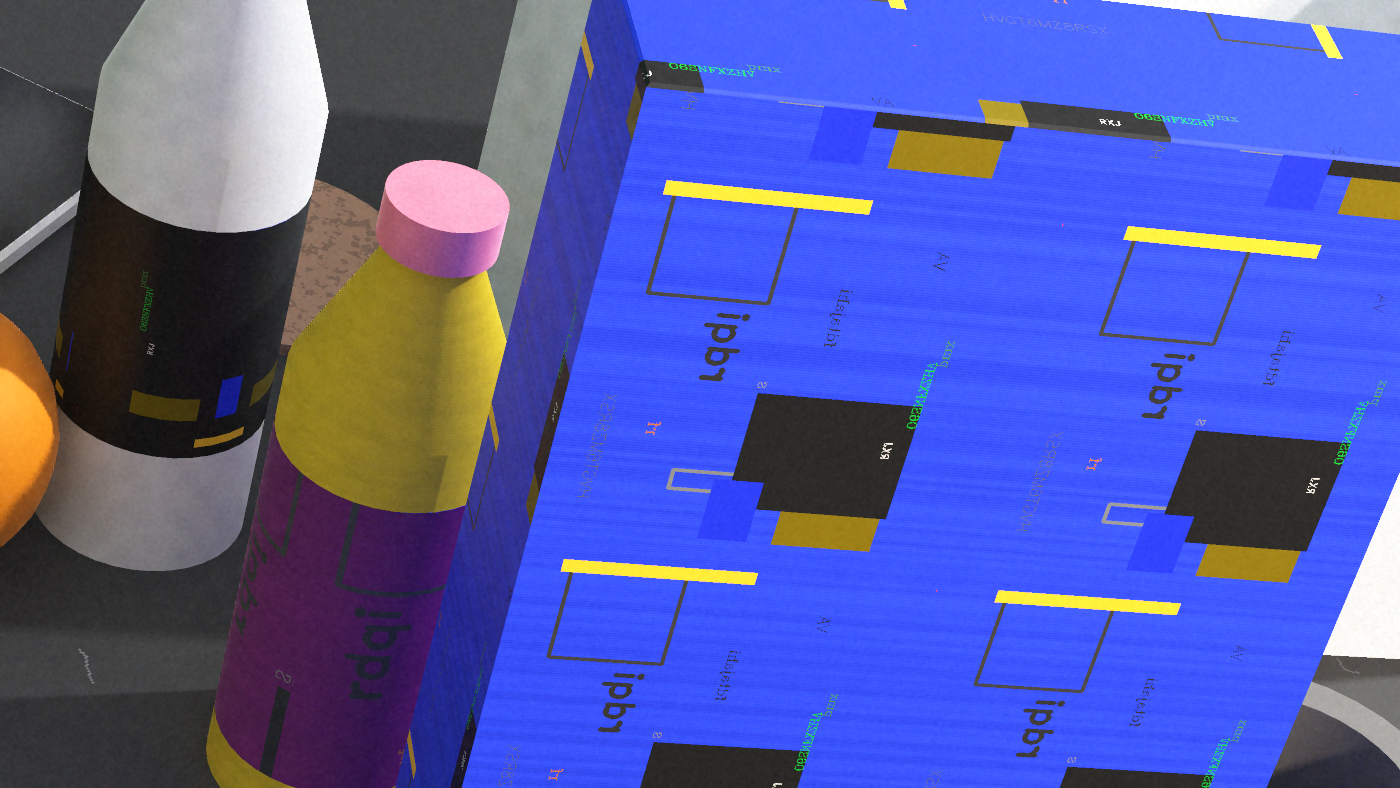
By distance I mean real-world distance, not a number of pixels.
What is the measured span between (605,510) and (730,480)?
0.03 meters

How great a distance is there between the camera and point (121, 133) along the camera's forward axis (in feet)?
3.32

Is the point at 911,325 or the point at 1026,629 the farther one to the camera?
the point at 1026,629

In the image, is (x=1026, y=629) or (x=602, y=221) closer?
(x=602, y=221)

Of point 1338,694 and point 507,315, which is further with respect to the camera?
point 507,315

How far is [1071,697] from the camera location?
910mm

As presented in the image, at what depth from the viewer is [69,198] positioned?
120.5 cm

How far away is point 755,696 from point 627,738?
1.20 inches

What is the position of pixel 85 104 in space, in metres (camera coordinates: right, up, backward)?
(-0.197, 0.093, -1.263)

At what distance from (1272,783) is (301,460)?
0.998 feet

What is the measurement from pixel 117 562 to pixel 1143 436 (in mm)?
340

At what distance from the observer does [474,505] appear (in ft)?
2.97

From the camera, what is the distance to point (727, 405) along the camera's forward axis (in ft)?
2.75

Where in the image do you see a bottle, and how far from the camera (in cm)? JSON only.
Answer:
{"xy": [364, 497], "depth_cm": 95.2}

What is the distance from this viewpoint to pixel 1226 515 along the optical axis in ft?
2.90

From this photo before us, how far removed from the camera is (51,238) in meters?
1.20

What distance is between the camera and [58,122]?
1.24 metres

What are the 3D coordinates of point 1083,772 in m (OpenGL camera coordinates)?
(0.090, -0.089, -0.925)
